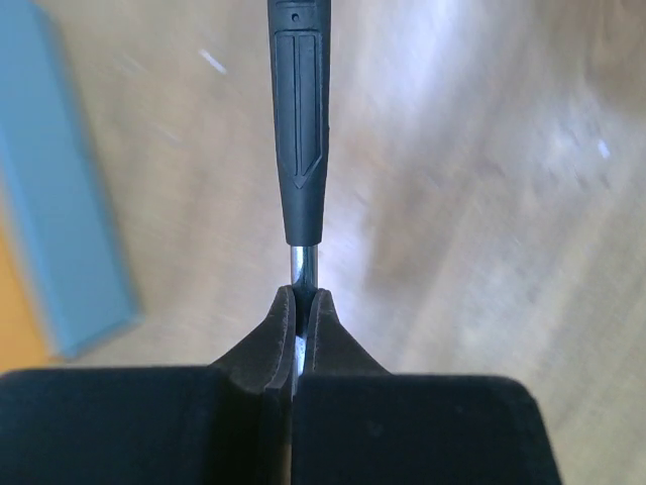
Q: distance camera the point at 202,152
1: 23 in
2: 5 in
3: 11 in
4: 50 in
A: 3
Q: Next: the point at 112,333 or the point at 428,114, which is closer to the camera?
1: the point at 112,333
2: the point at 428,114
A: 2
Q: Measured from the camera, is the point at 190,349 farther than the point at 291,44?
1: Yes
2: No
A: 1
Q: Can you tell how far the point at 284,278 is from the camera?
1: 5 in
2: 3 in
3: 11 in
A: 3
Q: From the camera, how far is the point at 103,116?
1: 3 in
2: 11 in
3: 6 in
A: 2
Q: Taking depth into account, what's the distance between the point at 202,152 and the point at 190,349?
1: 11 in
2: 6 in
3: 21 in
A: 2
